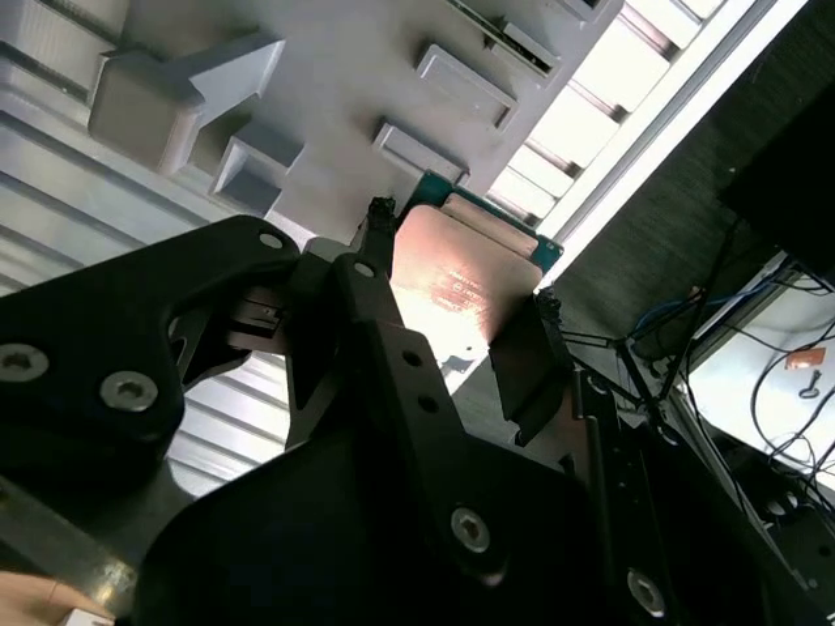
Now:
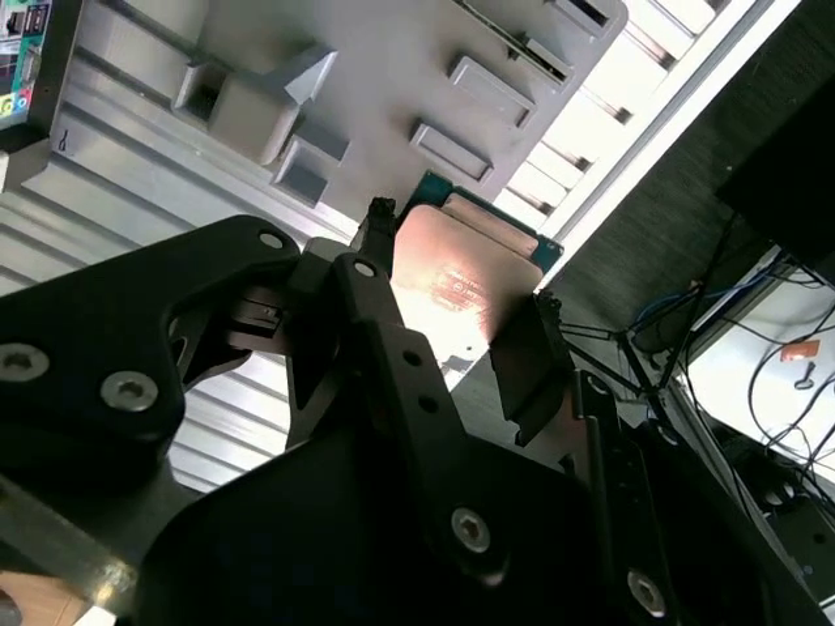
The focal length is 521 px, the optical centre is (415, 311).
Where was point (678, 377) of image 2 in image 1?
[679, 385]
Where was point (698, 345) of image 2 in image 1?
[700, 353]
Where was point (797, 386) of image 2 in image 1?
[802, 395]
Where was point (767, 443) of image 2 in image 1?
[771, 453]
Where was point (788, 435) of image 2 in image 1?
[792, 445]
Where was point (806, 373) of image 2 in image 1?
[812, 381]
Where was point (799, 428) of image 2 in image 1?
[804, 437]
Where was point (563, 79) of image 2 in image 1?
[549, 70]
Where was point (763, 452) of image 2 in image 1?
[766, 462]
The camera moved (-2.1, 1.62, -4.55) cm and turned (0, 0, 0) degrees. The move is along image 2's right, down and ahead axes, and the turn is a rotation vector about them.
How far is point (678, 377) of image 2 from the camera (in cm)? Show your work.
Match in image 1: (679, 385)
Lens distortion: small
Without the rotation = (679, 385) rotated by (0, 0, 0) degrees = (679, 385)
Parallax in y = 385 - 377 = 8 px, too small to triangulate
Depth by eye ~ 115.8 cm
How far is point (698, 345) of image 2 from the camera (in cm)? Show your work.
Match in image 1: (700, 353)
Lens distortion: small
Without the rotation = (700, 353) rotated by (0, 0, 0) degrees = (700, 353)
Parallax in y = 353 - 345 = 8 px, too small to triangulate
Depth by eye ~ 131.9 cm
